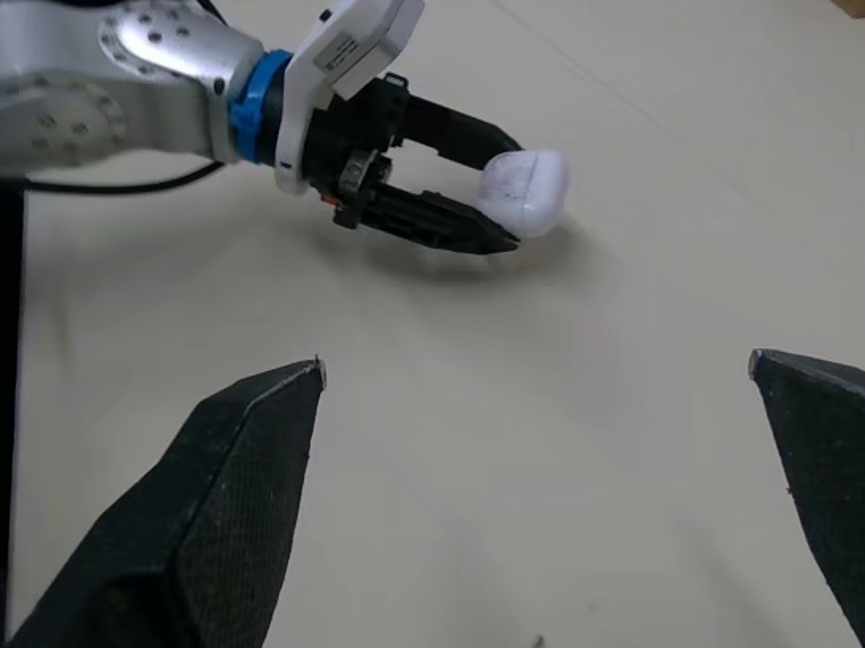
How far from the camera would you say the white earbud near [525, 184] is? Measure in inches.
12 inches

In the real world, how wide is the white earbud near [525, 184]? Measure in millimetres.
42 millimetres

